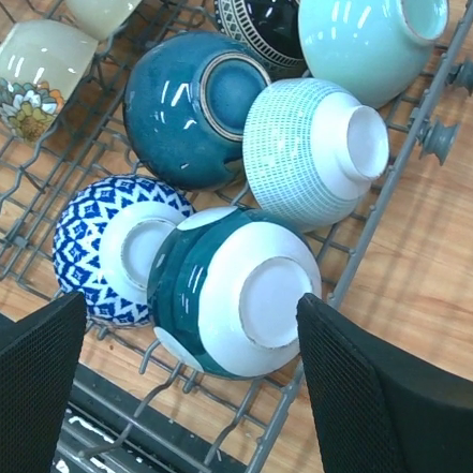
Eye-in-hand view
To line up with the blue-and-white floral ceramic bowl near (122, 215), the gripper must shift left.
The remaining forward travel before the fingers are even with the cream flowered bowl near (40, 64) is 0.259 metres.
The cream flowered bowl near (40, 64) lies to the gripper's left.
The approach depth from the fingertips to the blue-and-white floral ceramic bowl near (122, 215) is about 0.126 metres.
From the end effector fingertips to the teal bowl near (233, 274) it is 0.109 metres.
